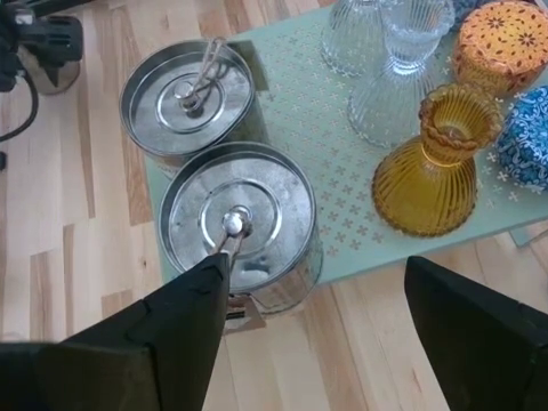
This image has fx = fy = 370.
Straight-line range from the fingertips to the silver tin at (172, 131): 12.8 cm.
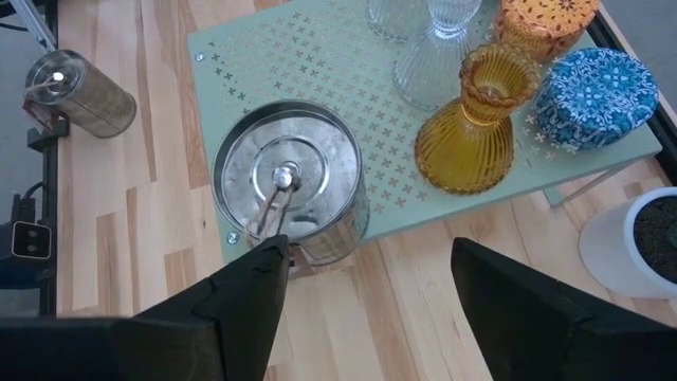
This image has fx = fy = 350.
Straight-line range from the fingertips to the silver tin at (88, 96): 44.8 cm.
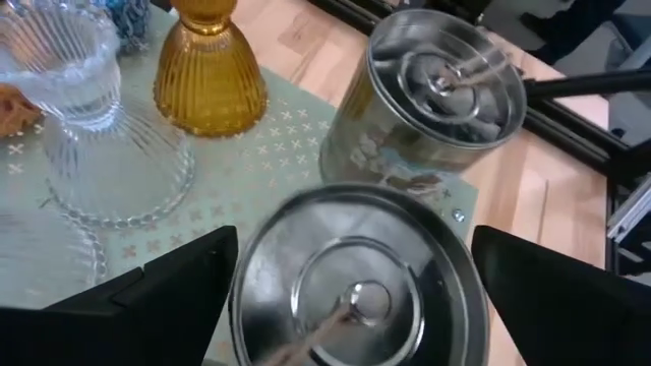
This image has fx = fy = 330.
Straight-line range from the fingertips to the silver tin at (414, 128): 5.9 cm.
